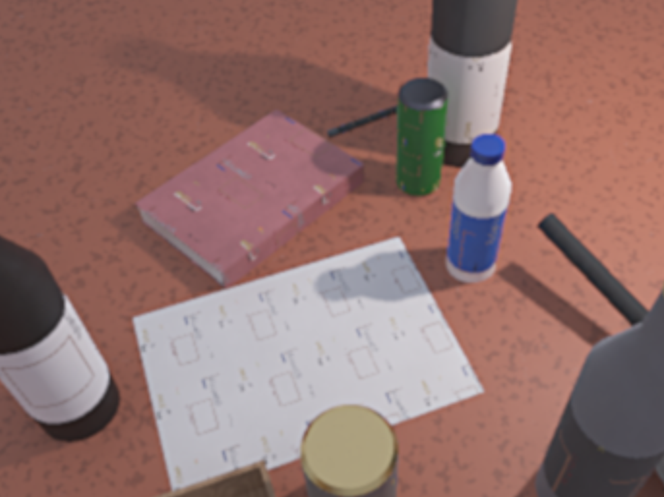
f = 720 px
How far does the can at pixel (351, 470) lie from the point of view of this shot? Roughly is fine.
20 in.
Compute the depth of the bottle at pixel (630, 403) in camera coordinates. Roughly is fine.
17 in.
what is distance of the book at pixel (250, 196) to the camera
Roughly is fine.
32 in.
Please report the distance between the lens and pixel (490, 252). Roughly is fine.
29 in.
how far behind pixel (407, 381), depth-wise, is pixel (196, 169)? Roughly is fine.
7 in.
how far apart the can at pixel (351, 470) and the book at pixel (250, 196)
Roughly is fine.
15 in.
How far from the camera would you say pixel (117, 262) is? Roughly is fine.
32 in.
